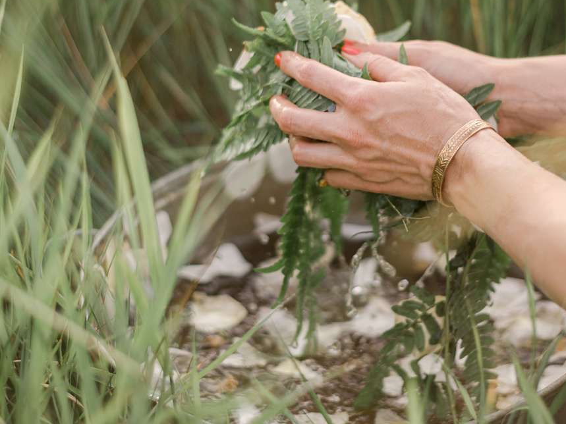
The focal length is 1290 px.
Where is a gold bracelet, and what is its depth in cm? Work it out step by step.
Location: (451, 153)
Endpoints: (433, 195), (475, 118)
Span in pixels = √((475 − 433)² + (195 − 118)²) = 88 px
True span ≈ 7.1 cm
Depth = focal length × true span / span in pixels = 1290 × 7.1 / 88 = 104.1 cm
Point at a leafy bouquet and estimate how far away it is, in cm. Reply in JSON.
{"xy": [331, 207], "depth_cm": 122.1}
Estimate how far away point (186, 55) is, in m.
1.498
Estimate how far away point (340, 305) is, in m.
1.358
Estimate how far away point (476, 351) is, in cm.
111.2
